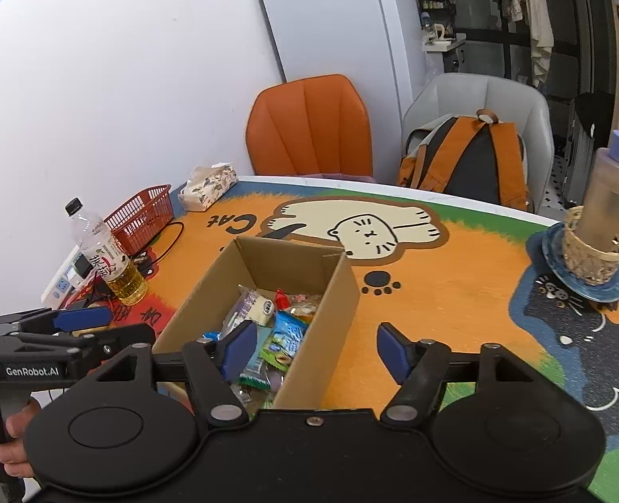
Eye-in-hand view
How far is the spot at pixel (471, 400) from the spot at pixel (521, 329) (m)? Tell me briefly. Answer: 0.326 m
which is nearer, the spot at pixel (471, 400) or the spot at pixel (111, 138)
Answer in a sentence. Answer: That would be the spot at pixel (471, 400).
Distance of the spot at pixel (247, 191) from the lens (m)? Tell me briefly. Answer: Somewhere near 0.715 m.
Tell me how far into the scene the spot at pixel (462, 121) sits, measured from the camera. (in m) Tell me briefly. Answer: About 0.681 m from the camera.
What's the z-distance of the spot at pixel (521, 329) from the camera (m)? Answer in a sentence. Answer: That's 0.287 m.
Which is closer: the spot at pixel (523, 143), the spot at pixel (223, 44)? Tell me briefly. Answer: The spot at pixel (523, 143), by the look of it.
